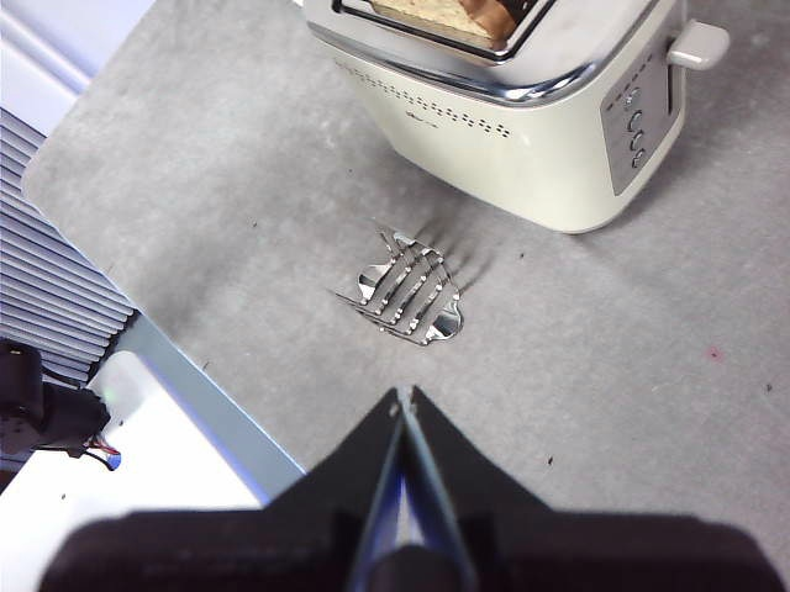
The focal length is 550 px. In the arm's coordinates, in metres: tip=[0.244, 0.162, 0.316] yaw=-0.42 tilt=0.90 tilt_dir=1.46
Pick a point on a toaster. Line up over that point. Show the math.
Toaster: at (549, 120)
Spot straight below the gripper: (561, 533)
Error right in the image ~ 0.035 m (measured in the arm's xy plane; from this camera angle, the point appears left of the landing spot)
Error up in the image ~ 0.201 m
Image right, in the arm's axes = (cos(yaw), sin(yaw)) = (cos(-0.42), sin(-0.42)) = (0.913, -0.408)
Image up, in the arm's axes = (-sin(yaw), cos(yaw)) = (0.408, 0.913)
Move = error right * image right + error up * image up = 0.035 * (0.913, -0.408) + 0.201 * (0.408, 0.913) = (0.114, 0.169) m
Target = tip + move = (0.244, 0.162) + (0.114, 0.169) = (0.358, 0.331) m
Distance to move = sqrt(0.114**2 + 0.169**2) = 0.204 m
Already lined up (within 0.02 m)? 0.204 >= 0.02, so no
